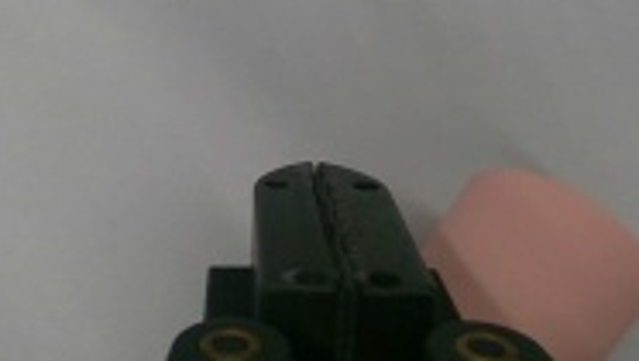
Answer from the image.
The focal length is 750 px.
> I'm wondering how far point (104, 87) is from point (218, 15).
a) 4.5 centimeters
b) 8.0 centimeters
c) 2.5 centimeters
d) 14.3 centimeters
c
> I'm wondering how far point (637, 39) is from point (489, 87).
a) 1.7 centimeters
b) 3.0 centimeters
b
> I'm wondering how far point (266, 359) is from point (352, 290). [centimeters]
1.2 centimeters.
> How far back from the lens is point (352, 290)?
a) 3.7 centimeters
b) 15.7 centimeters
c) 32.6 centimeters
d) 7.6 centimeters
d
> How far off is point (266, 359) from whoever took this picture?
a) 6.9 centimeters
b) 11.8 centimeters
a
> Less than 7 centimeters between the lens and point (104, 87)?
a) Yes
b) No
b
